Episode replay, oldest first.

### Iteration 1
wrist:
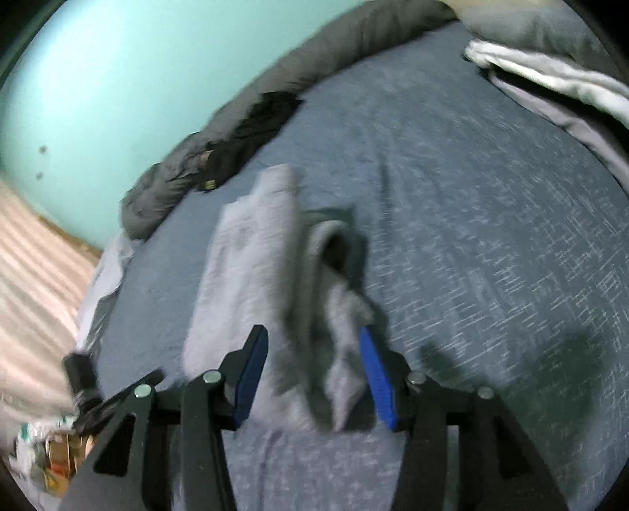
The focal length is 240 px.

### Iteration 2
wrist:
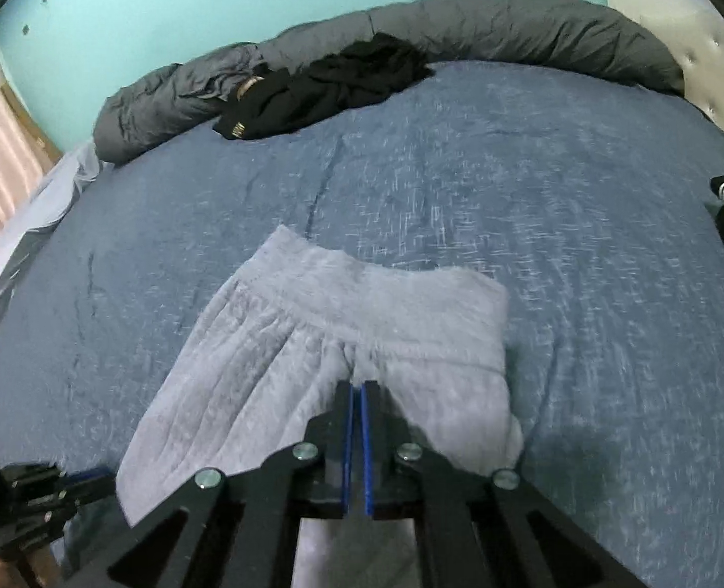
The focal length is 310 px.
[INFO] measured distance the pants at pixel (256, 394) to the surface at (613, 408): 20.4 cm
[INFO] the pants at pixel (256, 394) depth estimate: 13.8 cm
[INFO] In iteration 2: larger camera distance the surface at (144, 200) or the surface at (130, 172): The surface at (130, 172)
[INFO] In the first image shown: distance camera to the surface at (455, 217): 18.0 cm
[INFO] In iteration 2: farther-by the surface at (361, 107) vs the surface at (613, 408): 33.1 cm
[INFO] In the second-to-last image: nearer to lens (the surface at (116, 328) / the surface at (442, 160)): The surface at (442, 160)
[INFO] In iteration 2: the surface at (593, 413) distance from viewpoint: 13.7 cm
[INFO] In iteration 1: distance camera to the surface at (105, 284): 100.7 cm
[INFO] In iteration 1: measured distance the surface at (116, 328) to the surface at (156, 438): 101.1 cm
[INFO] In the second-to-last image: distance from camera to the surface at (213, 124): 78.3 cm
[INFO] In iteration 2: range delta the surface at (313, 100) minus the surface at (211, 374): 31.5 cm
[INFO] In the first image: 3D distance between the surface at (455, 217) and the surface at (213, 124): 95.8 cm
